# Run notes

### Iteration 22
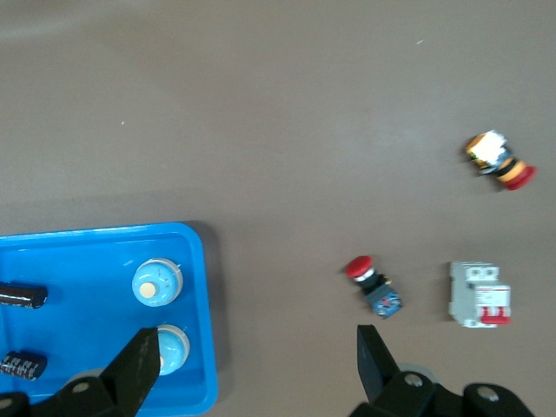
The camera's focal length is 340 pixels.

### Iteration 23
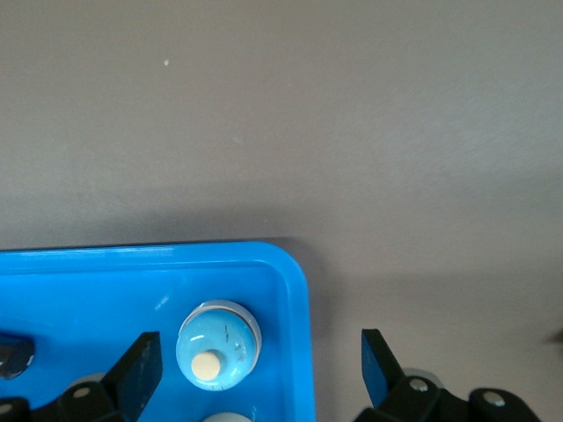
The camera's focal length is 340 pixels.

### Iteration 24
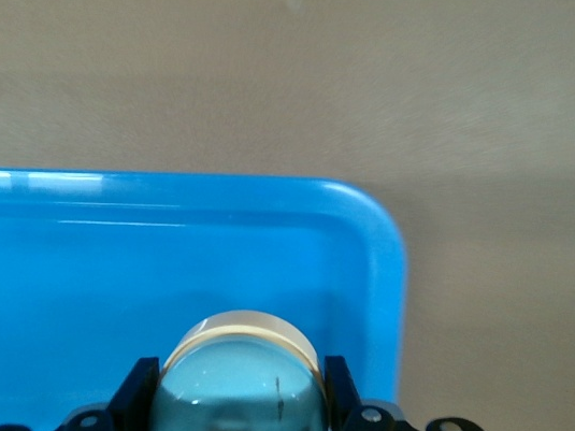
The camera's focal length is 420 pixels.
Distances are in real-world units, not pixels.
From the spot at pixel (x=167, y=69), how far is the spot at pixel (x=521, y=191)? 172 mm.
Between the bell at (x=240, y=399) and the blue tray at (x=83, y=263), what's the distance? 113 mm.
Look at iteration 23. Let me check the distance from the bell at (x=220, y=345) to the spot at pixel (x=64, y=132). 208 mm.
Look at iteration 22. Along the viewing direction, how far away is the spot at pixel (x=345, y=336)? 463 mm.
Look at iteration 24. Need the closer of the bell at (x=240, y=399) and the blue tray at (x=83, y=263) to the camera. The bell.
